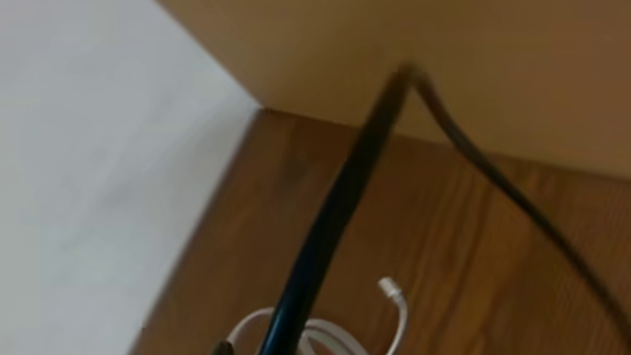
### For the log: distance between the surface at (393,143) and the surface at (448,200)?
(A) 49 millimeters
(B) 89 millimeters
B

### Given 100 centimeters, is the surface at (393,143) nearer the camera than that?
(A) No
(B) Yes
B

